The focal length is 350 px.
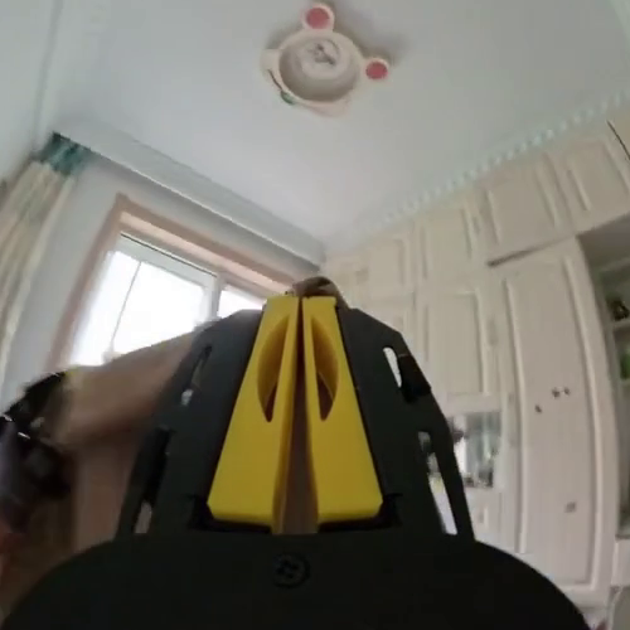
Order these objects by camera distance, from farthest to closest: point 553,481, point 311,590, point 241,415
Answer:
1. point 553,481
2. point 241,415
3. point 311,590

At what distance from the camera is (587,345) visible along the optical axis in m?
1.254

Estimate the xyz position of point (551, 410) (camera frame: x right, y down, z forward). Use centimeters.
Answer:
(100.7, 41.6, 128.5)

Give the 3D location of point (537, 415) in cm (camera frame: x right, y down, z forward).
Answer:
(96.4, 44.4, 132.6)

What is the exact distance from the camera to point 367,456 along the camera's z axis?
0.070 m

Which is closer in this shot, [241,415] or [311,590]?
[311,590]

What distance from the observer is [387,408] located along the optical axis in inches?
3.05

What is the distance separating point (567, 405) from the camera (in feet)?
4.058

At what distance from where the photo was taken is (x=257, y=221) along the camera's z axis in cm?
276.1

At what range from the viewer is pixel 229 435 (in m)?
0.072

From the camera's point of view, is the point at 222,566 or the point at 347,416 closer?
the point at 222,566

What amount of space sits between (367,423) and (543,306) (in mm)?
1772

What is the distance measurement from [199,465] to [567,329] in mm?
1734

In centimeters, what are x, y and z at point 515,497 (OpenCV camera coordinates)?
(84.9, 78.1, 124.9)

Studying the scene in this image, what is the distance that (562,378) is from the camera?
1295 mm

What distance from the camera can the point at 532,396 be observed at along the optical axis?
1.374 m

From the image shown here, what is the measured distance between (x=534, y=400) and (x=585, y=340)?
343 millimetres

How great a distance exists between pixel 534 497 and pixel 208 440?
162.9 centimetres

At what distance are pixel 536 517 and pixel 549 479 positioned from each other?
16.6 centimetres

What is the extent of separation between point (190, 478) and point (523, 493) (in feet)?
5.388

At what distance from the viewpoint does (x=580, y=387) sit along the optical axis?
4.006 ft

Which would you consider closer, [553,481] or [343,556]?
[343,556]

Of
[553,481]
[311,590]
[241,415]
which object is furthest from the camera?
[553,481]
